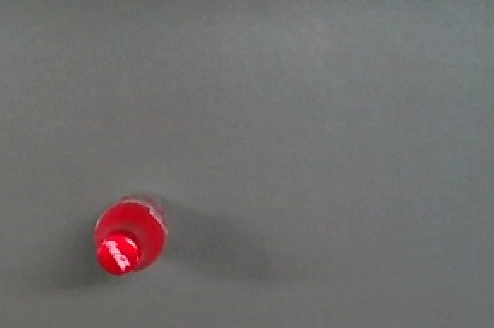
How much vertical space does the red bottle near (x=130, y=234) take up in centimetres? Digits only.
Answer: 17.6
